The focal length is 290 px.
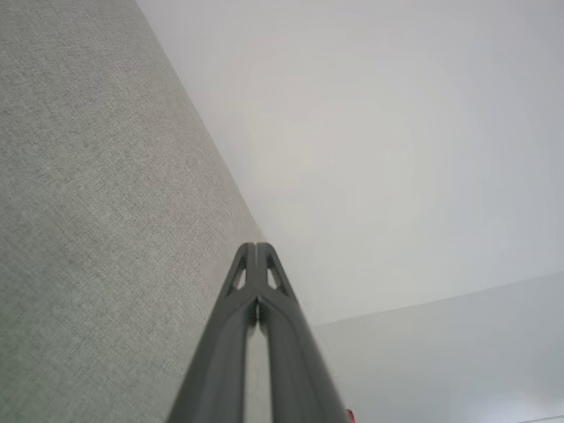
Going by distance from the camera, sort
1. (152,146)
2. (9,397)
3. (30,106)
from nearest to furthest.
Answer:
(9,397) → (30,106) → (152,146)

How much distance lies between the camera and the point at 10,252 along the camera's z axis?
12.9cm

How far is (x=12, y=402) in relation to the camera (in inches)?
4.53

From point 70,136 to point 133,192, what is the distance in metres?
0.06

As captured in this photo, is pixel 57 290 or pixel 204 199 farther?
pixel 204 199

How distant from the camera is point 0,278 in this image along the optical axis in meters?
0.12

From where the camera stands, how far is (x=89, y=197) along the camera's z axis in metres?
0.18

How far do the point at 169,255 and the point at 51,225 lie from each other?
0.09 meters

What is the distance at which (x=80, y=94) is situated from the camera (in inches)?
7.67

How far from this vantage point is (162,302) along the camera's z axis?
0.21m

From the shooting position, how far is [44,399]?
0.13 m

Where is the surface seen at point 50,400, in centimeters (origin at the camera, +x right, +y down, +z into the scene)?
(-11.2, 9.2, 12.9)

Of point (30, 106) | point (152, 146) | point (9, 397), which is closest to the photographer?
point (9, 397)

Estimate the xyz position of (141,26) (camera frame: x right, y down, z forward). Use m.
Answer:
(-0.167, -0.221, 0.322)

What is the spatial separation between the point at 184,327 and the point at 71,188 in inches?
5.07

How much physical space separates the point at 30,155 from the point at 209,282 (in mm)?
171

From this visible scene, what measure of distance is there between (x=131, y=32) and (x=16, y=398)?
1.097ft

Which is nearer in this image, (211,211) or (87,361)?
(87,361)

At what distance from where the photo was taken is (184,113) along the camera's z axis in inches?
13.65

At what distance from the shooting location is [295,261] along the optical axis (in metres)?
0.74

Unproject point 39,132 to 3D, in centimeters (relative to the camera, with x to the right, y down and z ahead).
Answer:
(-14.5, -4.7, 15.7)

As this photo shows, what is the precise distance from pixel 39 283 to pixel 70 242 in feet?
0.09
